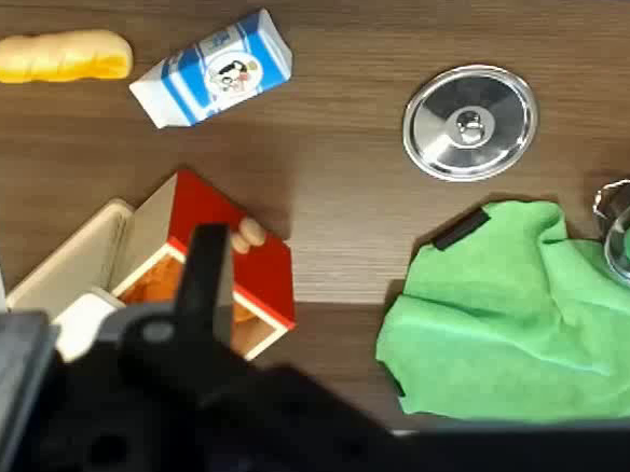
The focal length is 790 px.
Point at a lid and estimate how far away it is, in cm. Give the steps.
Pixel: (471, 110)
Endpoints: (403, 122), (536, 122)
Size in pixels = 536 - 403 = 133 px
True size ≈ 9.6 cm
Depth = focal length · true size / size in pixels = 790 · 9.6 / 133 = 57.0 cm
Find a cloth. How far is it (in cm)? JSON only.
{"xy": [519, 339], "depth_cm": 67.2}
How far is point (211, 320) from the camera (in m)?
0.124
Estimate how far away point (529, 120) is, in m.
0.572
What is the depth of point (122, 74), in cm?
54.4
